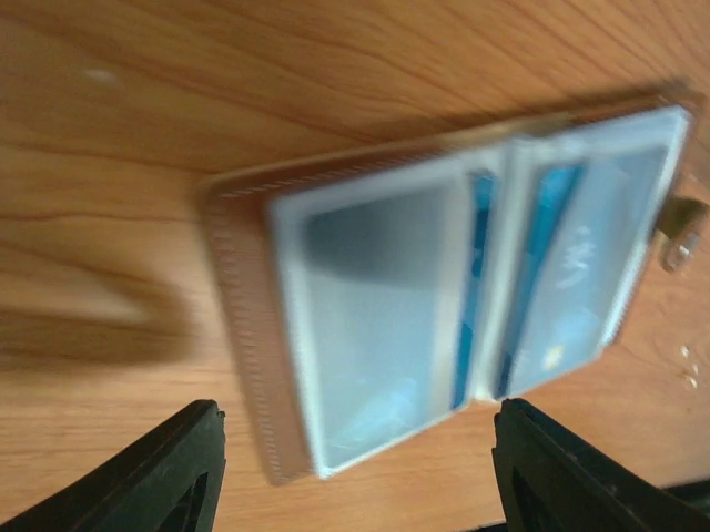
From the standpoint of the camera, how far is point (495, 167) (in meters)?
0.110

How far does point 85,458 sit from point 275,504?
0.223ft

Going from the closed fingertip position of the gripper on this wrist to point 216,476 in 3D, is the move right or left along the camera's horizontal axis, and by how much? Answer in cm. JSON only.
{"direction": "left", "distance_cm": 3.1}

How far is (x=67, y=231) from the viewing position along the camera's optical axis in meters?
0.083

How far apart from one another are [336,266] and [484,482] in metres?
0.169

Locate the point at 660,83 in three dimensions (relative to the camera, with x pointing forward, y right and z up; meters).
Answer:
(0.136, 0.098, 0.058)

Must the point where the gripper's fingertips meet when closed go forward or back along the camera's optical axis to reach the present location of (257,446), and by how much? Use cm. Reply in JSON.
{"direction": "forward", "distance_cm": 3.8}

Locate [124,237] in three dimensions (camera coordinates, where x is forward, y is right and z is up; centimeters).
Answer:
(8.8, -4.6, 0.6)

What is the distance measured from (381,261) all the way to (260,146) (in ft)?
0.127

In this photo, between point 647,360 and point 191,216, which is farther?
point 647,360

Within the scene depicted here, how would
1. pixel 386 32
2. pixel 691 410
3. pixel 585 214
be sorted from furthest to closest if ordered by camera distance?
pixel 691 410
pixel 585 214
pixel 386 32

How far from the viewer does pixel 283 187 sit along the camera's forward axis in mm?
96

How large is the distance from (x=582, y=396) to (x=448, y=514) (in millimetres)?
90

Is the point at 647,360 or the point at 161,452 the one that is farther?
the point at 647,360

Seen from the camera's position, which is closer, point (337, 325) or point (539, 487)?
point (539, 487)

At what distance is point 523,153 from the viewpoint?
0.362 feet

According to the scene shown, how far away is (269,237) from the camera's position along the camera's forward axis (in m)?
0.103

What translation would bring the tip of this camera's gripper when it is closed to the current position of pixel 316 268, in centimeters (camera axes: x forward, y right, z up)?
(0.5, -0.9, 3.5)

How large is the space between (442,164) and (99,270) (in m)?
0.079

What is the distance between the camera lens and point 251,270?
0.343ft

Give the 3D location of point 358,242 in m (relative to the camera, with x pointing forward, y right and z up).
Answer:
(0.101, 0.002, 0.006)

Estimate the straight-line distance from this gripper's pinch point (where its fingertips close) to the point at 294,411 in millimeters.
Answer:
43

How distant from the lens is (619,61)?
0.409 ft

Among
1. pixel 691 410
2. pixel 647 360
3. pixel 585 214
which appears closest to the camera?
pixel 585 214

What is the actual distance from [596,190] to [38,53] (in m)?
0.136

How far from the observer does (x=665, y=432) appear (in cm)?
30.3

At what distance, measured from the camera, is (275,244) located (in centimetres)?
9.4
